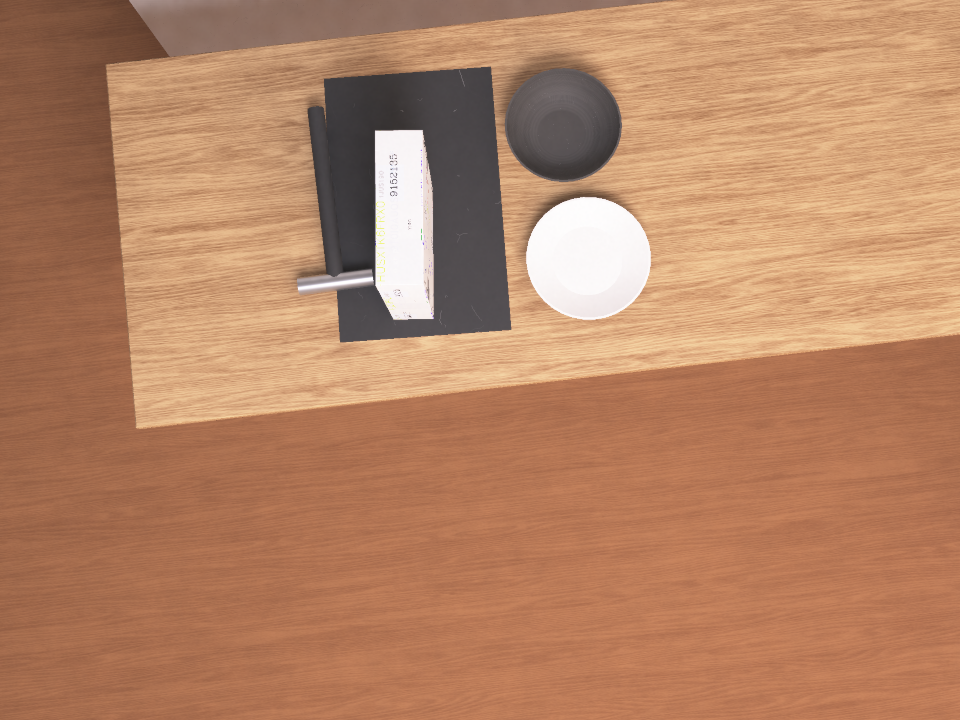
Tell me which of the bowl at (563, 125) and the box at (404, 224) sits nearer to the lens.
The box.
How far apart are the hammer at (328, 220) and the spot at pixel (530, 245) in real space, point to point, in metres?
0.30 m.
Need the farther of the spot at pixel (418, 406) and the plate at (588, 258) from the camera.
The spot at pixel (418, 406).
